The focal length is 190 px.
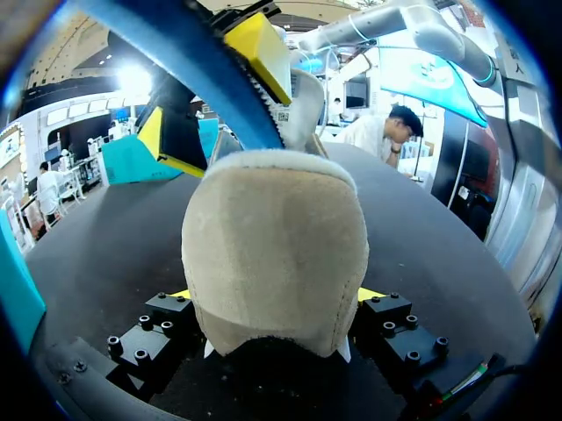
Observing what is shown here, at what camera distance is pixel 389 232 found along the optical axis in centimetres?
21.5

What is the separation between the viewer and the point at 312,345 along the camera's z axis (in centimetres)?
5.3

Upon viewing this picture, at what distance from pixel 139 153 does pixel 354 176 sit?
55.3 centimetres

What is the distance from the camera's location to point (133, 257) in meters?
0.168

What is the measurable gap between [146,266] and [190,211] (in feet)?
0.535

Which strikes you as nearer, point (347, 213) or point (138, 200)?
point (347, 213)

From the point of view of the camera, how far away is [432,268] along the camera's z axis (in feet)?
0.498

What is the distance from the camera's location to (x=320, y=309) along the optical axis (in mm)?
54

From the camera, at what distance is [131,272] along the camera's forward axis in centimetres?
14.8

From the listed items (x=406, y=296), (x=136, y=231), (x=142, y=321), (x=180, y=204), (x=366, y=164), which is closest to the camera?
(x=142, y=321)

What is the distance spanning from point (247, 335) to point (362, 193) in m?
0.332

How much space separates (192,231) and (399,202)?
353mm

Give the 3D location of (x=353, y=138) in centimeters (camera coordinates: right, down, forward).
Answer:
(47.2, -48.8, 104.4)

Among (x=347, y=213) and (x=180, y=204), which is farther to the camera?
(x=180, y=204)

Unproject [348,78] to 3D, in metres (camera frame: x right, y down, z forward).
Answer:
(2.065, -4.087, 4.174)

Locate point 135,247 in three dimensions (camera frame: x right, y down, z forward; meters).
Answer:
(-0.183, 0.042, 0.183)

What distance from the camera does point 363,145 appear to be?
1.007m

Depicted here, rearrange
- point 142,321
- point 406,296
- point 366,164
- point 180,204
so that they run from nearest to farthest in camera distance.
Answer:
point 142,321 < point 406,296 < point 180,204 < point 366,164

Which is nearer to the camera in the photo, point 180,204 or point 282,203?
point 282,203

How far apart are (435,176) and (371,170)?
1567 mm

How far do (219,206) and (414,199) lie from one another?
398 millimetres

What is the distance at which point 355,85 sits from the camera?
4.179 meters

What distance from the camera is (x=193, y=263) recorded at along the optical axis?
58 mm
